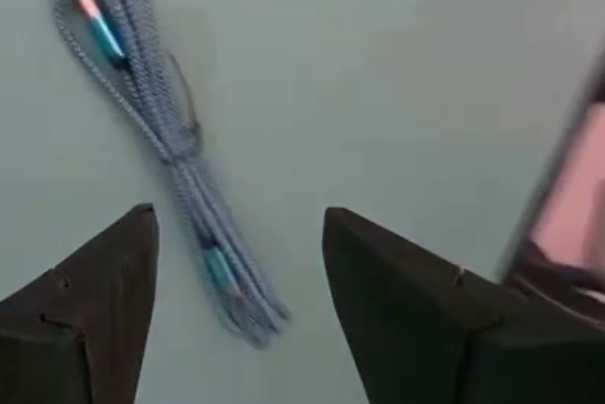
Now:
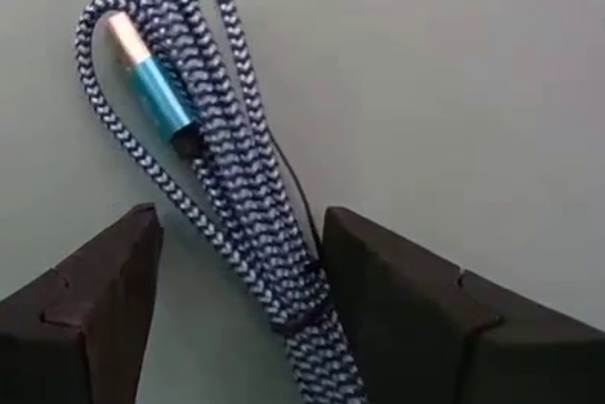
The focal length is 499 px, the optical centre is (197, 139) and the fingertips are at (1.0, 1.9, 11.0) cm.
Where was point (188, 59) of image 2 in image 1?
[119, 18]
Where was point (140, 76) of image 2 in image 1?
[92, 24]
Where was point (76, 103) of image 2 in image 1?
[54, 39]
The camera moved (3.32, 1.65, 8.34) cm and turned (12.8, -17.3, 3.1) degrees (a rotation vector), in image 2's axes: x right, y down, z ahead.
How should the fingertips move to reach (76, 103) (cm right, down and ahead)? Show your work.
Same point in image 1: (54, 39)
Lens distortion: small
With the camera's turn undone = (54, 39) rotated by (-12.8, 17.3, -3.1) degrees = (208, 158)
Shift in x = 208 − 76 = 132 px
Pixels from centre = 208 − 197 = 11 px
Depth = (focal length × move right − pixels from centre × move ahead) ÷ shift = (499 × 3.32 − 11 × 8.34) ÷ 132 = (1656.68 − 91.74) ÷ 132 = 1564.94 ÷ 132 = 11.9 cm
Right of the camera = (x − centre x) × depth ÷ focal length = (76 − 197) × 11.9 ÷ 499 = -2.9 cm
Down from the camera = (y − centre y) × depth ÷ focal length = (103 − 139) × 11.9 ÷ 499 = -0.9 cm
Offset = (right, down, depth) − fingertips = (-2.9, -0.9, 11.9) − (1.0, 1.9, 11.0) = (-3.9, -2.8, 0.9) cm
Between the fingers? no
